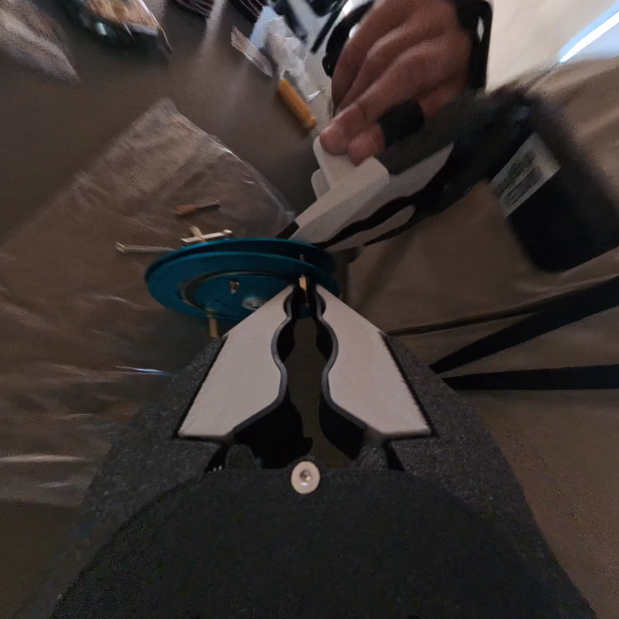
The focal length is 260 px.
Prompt: Camera distance of the grey desk @ (x=207, y=100) (m)? Tell me briefly.
Response: Somewhere near 0.281 m.

Prompt: Distance, the round blue metal two-disc assembly @ (x=201, y=278) to the grey desk @ (x=207, y=100) (m)? Tell me briefly.
Response: About 0.257 m, straight-line.

Prompt: Say which is more distant from the camera: the spot at pixel (x=527, y=171) or the brass standoff @ (x=303, y=284). Tell me briefly.
Response: The spot at pixel (x=527, y=171).

Prompt: the round blue metal two-disc assembly @ (x=201, y=278) further from lens than the spot at pixel (x=181, y=403)
Reply YES or NO.
Response: YES

Prompt: Distance from the spot at pixel (x=527, y=171) to the spot at pixel (x=158, y=247) (m)? Tell me briefly.
Response: Estimated: 0.258 m.

Prompt: How far are the spot at pixel (x=557, y=222) and the brass standoff @ (x=303, y=284) from each other (m)? Tell me briefly.
Response: My estimate is 0.147 m.

Prompt: What's the distance between the spot at pixel (x=550, y=40) and the spot at pixel (x=181, y=403) (m)? Tell me briefly.
Response: About 3.163 m.

Prompt: please estimate depth for the spot at pixel (x=299, y=54)
[m] Tell me briefly.
Response: The camera is 0.384 m from the spot at pixel (x=299, y=54).

